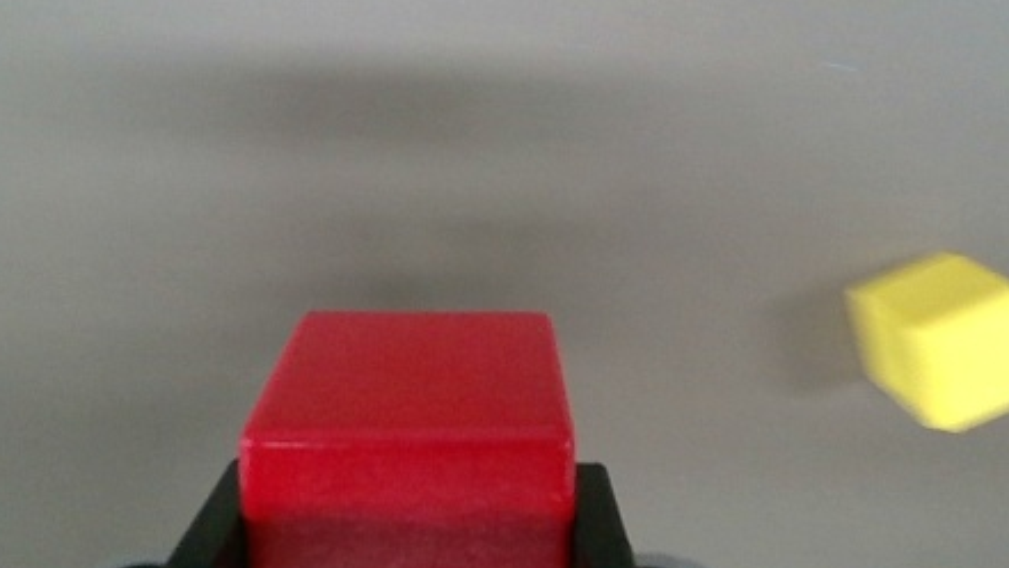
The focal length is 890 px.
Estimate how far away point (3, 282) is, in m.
0.35
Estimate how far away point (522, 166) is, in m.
0.36
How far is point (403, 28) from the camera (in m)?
0.35
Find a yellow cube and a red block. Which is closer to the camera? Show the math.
Yellow cube: at (955, 337), depth ≈ 35.1 cm
Red block: at (403, 498), depth ≈ 13.2 cm
Depths: 13.2 < 35.1
Closer: red block
